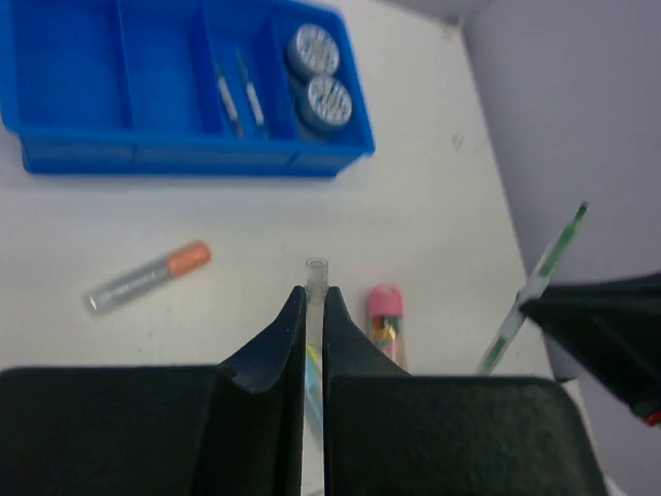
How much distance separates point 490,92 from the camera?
816mm

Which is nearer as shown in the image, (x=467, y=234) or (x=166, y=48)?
(x=166, y=48)

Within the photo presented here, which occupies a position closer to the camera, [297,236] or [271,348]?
[271,348]

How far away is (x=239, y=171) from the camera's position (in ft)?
1.467

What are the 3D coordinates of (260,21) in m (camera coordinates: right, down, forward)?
(-0.091, -0.273, 0.475)

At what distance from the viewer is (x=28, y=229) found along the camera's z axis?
345 mm

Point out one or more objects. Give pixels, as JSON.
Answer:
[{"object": "thin clear pen", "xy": [315, 271]}]

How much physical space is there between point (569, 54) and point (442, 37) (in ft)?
0.720

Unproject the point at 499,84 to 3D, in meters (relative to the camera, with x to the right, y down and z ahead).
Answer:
(0.324, -0.333, 0.797)

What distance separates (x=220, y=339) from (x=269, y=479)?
0.359 metres

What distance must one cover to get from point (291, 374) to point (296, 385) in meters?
0.014

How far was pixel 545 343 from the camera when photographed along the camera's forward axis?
67.7 centimetres

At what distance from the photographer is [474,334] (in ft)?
1.931

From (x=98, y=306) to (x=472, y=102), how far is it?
26.78 inches

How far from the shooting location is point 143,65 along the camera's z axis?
431 mm

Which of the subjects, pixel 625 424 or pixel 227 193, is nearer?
pixel 227 193

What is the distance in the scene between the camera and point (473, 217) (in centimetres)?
65.5

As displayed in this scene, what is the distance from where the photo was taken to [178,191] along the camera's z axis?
1.380 ft
